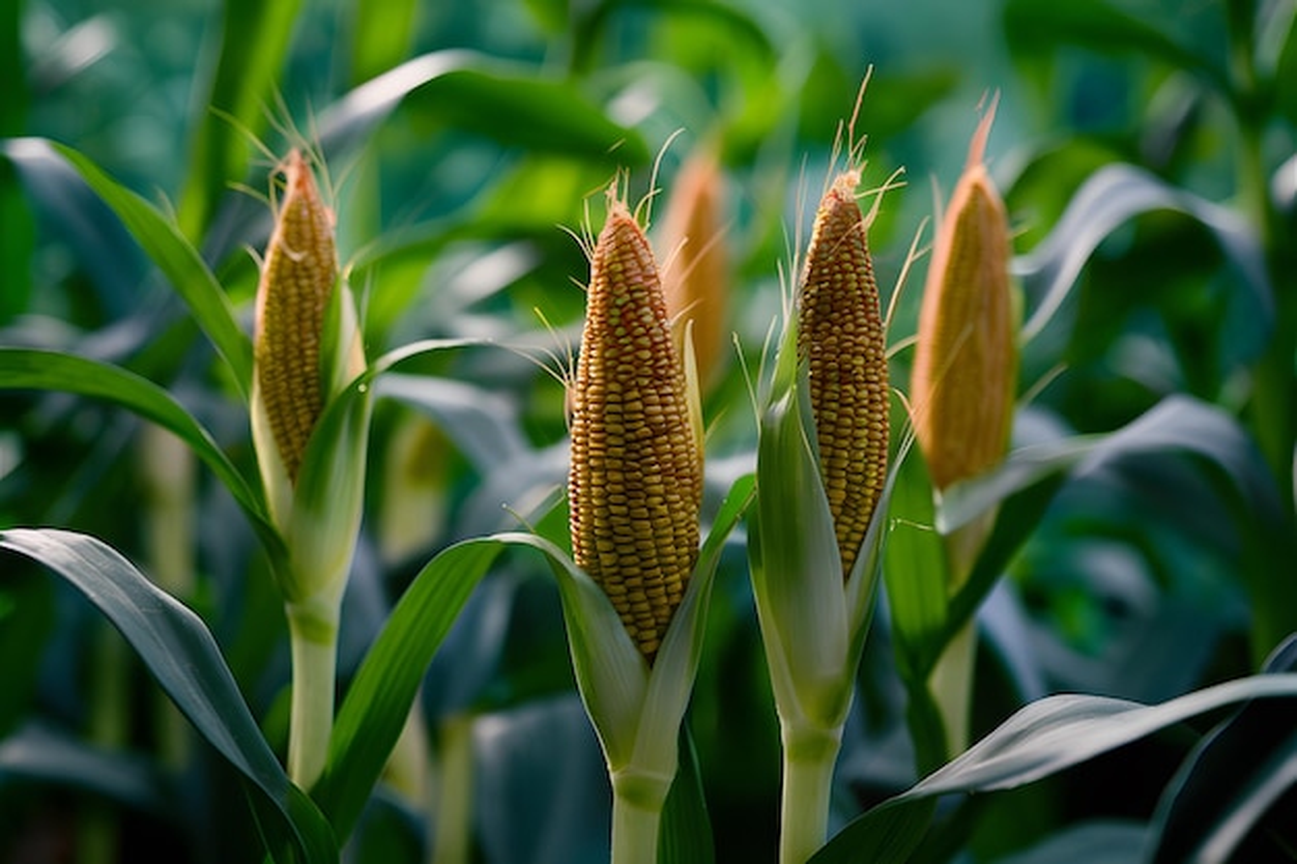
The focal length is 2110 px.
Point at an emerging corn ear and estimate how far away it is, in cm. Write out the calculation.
Position in the image: (311, 444)
Edges: (293, 152), (311, 780)
Apparent size = √((311 - 293)² + (780 - 152)²) = 628 px
Actual size ≈ 26.1 cm
Depth = focal length × actual size / apparent size = 2110 × 26.1 / 628 = 87.7 cm
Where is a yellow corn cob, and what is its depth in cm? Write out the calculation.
Position in the image: (635, 442)
Edges: (618, 202), (651, 661)
Apparent size = √((651 - 618)² + (661 - 202)²) = 460 px
Actual size ≈ 16.9 cm
Depth = focal length × actual size / apparent size = 2110 × 16.9 / 460 = 77.5 cm
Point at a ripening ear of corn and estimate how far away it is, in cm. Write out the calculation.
Position in the image: (966, 392)
Edges: (954, 753), (991, 112)
Apparent size = √((991 - 954)² + (753 - 112)²) = 642 px
Actual size ≈ 29.1 cm
Depth = focal length × actual size / apparent size = 2110 × 29.1 / 642 = 95.6 cm
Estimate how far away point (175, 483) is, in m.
1.326
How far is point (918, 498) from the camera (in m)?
0.961
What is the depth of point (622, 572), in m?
0.784
